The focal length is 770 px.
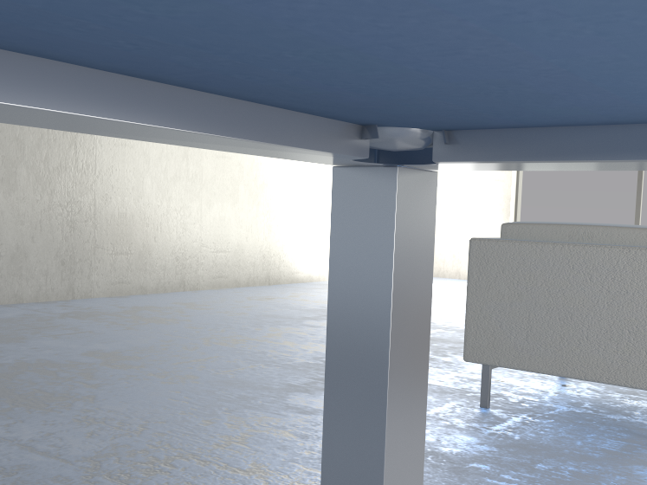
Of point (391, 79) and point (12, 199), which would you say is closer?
point (391, 79)

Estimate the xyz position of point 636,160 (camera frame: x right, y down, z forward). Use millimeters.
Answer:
(308, -81, 748)

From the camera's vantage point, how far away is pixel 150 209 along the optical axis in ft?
19.2

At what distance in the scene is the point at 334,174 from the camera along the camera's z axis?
40.0 inches

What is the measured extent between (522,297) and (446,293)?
4305mm

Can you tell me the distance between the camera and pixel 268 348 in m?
3.70

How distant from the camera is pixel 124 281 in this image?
224 inches

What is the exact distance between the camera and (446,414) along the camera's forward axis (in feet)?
8.35

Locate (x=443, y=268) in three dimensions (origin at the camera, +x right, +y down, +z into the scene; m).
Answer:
(1.36, 0.30, 8.59)

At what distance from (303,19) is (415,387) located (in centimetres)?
70

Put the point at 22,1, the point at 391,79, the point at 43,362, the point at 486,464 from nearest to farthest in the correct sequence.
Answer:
the point at 22,1 < the point at 391,79 < the point at 486,464 < the point at 43,362

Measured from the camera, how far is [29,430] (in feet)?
7.30

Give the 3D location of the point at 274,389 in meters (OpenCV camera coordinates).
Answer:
(-0.18, 0.54, 2.84)

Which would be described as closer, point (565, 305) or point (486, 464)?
point (486, 464)

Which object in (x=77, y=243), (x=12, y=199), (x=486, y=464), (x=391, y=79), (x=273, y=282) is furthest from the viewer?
(x=273, y=282)

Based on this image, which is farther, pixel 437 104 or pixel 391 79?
pixel 437 104

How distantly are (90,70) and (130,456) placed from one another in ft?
5.32

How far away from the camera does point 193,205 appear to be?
244 inches

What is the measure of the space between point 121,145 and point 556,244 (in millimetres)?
3918

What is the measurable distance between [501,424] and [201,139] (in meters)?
1.96

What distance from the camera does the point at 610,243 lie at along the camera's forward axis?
7.96 ft

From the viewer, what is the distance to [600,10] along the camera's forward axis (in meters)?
0.36

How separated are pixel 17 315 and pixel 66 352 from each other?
124 cm
